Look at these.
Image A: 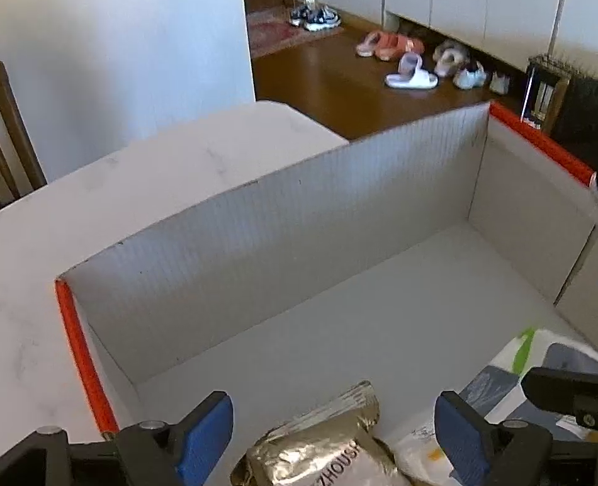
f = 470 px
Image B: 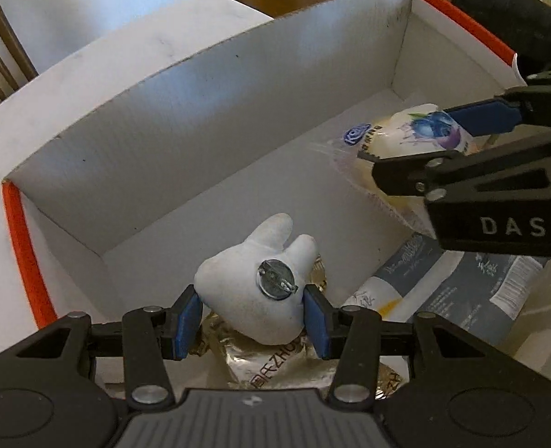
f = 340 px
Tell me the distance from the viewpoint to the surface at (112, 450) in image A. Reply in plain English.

It's roughly 0.089m from the lens.

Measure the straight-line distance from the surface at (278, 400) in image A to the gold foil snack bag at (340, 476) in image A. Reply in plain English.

Looks like 0.082m.

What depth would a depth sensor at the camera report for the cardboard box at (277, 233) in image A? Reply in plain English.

About 0.262m from the camera.

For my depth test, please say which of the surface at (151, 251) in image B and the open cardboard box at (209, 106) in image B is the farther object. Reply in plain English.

It would be the surface at (151, 251) in image B.

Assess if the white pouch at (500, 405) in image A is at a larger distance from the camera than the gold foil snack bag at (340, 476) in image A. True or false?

true

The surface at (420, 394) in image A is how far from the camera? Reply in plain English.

It's about 0.259m away.

